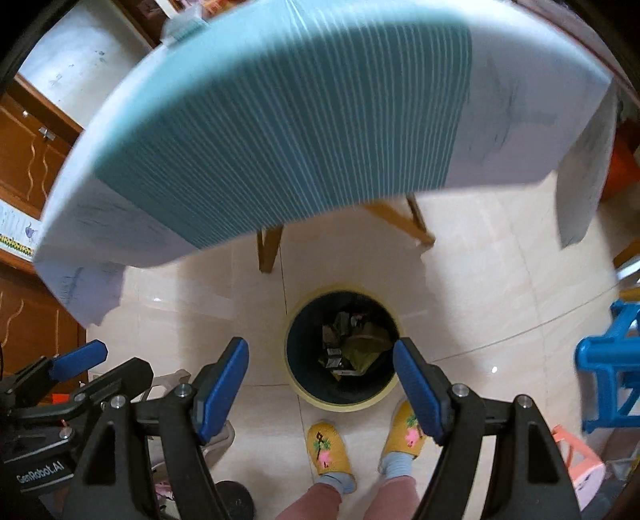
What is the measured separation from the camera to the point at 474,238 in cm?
63.8

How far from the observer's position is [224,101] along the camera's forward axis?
0.088 metres

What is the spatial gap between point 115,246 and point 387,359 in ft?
1.808

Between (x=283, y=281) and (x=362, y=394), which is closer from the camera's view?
(x=362, y=394)

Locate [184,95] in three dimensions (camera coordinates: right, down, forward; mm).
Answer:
(-67, -88, 81)

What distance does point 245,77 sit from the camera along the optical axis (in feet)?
0.260

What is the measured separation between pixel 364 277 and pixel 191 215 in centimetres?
58.0

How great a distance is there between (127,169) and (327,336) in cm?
56.4

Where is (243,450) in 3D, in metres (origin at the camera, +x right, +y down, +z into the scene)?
(-0.264, 0.592, 0.646)

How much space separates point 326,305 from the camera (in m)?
0.529

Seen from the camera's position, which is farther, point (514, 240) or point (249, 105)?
point (514, 240)

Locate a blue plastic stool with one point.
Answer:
(608, 364)

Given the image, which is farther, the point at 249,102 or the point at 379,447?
the point at 379,447

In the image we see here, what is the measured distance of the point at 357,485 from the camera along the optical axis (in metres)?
0.531

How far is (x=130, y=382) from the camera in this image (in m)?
0.089

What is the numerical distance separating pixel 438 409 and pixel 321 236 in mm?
722

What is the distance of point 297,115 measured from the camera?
0.345 ft

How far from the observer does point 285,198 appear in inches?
6.63
